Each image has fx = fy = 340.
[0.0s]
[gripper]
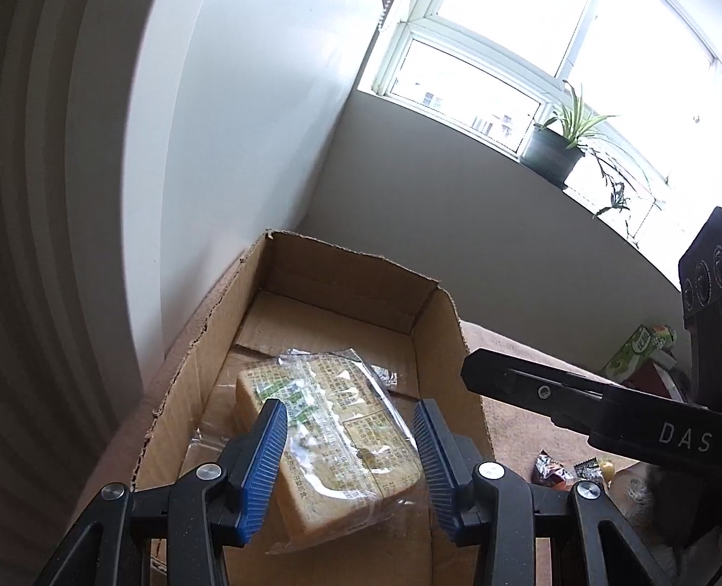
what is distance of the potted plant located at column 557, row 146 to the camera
65.2 cm

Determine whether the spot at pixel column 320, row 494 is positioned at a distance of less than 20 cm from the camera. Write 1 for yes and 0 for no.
1

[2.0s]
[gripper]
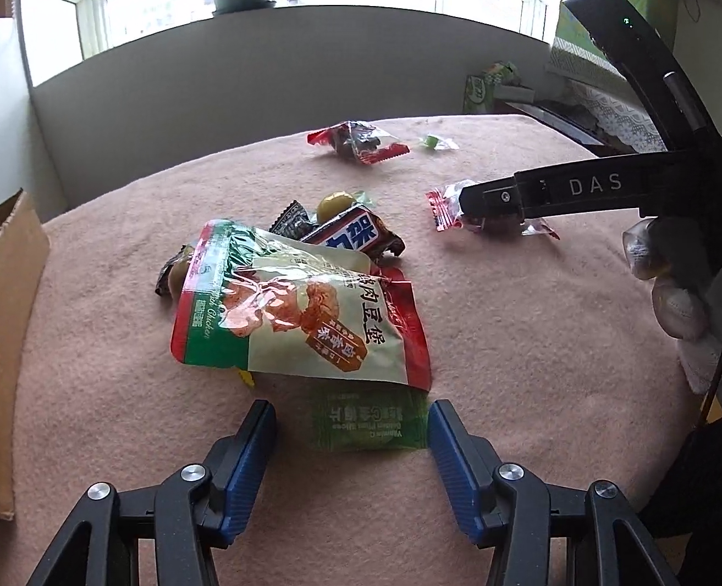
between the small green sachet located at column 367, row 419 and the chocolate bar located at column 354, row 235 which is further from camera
the chocolate bar

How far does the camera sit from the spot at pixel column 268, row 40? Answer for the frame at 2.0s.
57.0 cm

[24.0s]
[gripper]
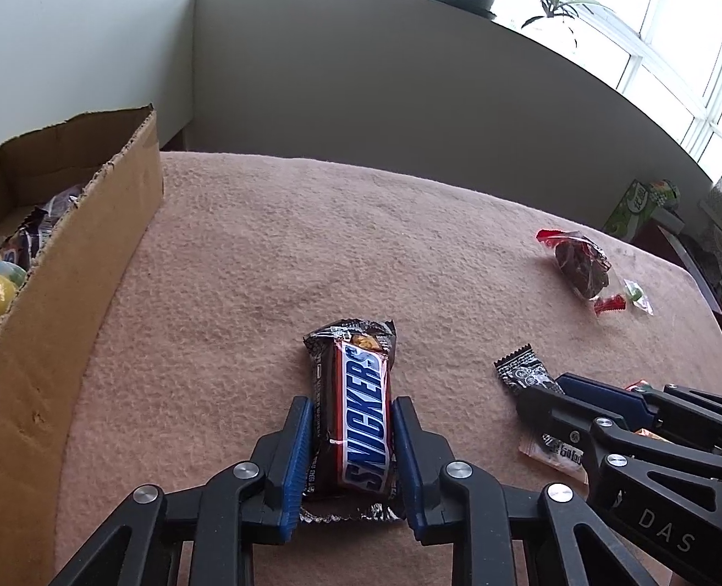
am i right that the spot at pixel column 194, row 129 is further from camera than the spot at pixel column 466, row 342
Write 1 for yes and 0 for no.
1

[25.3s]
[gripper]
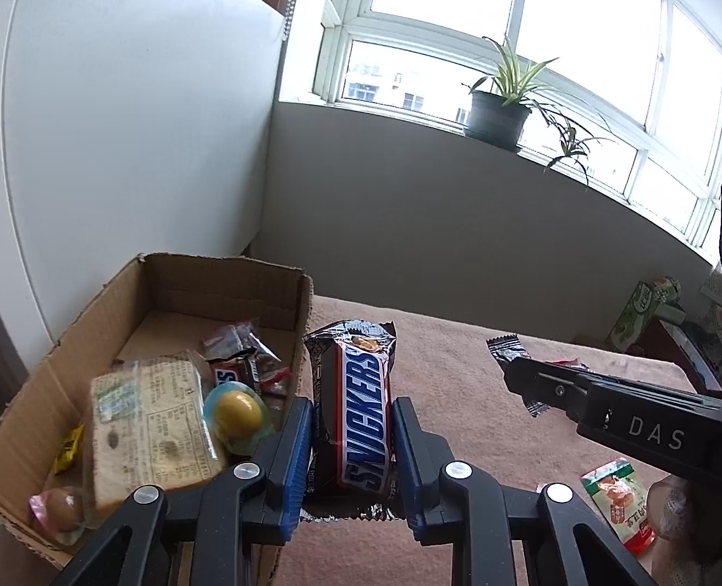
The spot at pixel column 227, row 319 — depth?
30.1 cm

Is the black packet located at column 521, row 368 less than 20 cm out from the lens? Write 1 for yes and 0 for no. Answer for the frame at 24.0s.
1

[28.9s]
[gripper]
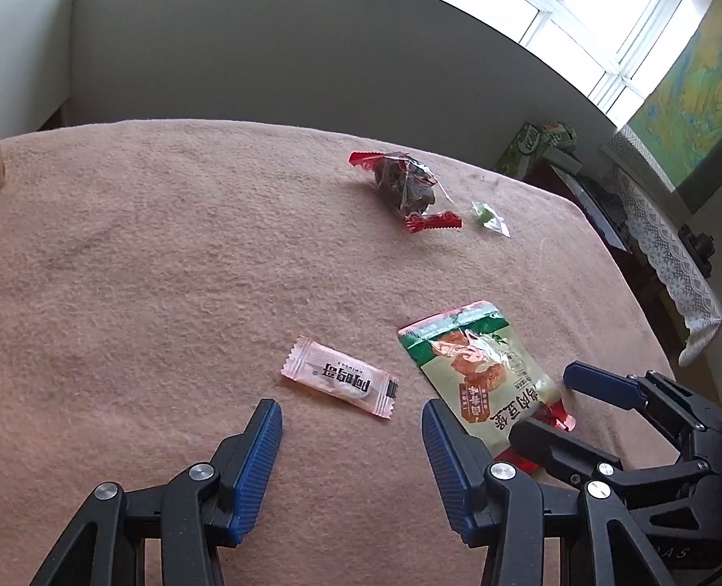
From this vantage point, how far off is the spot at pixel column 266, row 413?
10.4 cm

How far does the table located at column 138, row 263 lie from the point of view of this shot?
13.7 cm

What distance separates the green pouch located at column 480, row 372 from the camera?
15.7 cm

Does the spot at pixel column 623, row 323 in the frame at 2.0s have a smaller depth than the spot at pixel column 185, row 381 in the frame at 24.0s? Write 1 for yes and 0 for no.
0

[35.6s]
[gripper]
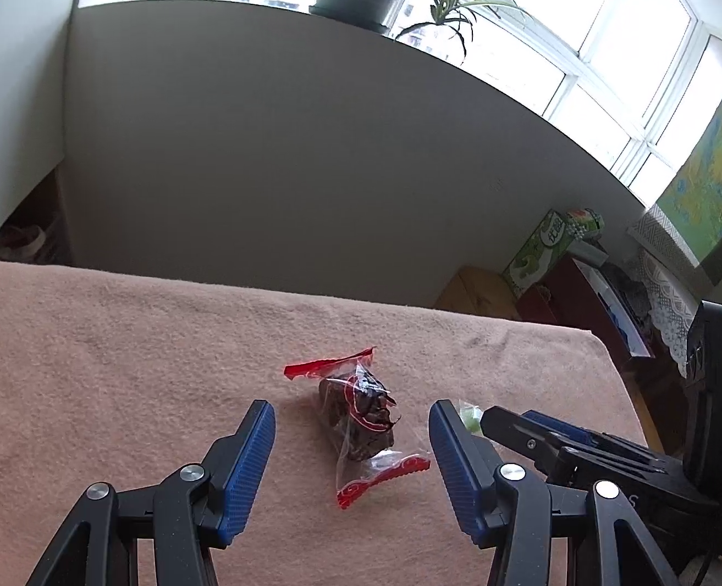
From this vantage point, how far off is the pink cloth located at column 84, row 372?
13.2 cm

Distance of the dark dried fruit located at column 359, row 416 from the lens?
14.8 cm

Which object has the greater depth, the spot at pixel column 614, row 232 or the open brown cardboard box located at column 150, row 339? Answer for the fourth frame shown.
the spot at pixel column 614, row 232

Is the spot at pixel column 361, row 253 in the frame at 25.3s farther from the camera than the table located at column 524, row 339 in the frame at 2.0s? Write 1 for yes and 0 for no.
1

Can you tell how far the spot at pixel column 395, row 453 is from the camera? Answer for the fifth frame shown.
12.8 cm

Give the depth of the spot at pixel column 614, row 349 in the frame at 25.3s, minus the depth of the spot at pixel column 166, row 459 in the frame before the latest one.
76.7 cm

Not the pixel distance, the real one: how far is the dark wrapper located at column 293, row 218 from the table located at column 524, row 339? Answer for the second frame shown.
14.4 cm

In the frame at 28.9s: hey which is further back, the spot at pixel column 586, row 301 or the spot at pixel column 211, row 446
the spot at pixel column 586, row 301

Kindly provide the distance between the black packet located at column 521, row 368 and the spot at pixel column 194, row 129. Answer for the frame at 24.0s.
75.6 cm

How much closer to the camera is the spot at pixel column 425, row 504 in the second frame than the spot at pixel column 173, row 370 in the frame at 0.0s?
10.9 cm

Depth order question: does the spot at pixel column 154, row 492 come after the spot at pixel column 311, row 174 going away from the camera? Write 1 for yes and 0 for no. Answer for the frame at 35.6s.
0

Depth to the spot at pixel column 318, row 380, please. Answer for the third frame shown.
12.2 cm

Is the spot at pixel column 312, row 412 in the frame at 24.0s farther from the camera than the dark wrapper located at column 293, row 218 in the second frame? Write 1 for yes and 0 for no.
0

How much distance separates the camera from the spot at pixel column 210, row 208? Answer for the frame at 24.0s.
19.3 cm

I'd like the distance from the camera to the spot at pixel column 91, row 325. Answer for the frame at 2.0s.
14.9 cm

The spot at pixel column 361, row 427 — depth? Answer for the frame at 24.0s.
10.5 cm

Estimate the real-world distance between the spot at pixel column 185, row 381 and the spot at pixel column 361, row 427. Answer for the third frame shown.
7.2 cm

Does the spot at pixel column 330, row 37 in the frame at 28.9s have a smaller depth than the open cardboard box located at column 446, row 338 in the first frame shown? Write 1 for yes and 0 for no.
0

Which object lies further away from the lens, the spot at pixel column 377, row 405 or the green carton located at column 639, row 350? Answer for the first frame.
the green carton located at column 639, row 350

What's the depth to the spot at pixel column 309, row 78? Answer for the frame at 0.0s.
32.7 cm

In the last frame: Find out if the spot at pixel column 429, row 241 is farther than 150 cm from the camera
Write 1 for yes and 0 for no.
0

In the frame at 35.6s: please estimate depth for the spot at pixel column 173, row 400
14.6 cm

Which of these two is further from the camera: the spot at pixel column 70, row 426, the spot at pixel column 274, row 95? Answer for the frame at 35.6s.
the spot at pixel column 274, row 95

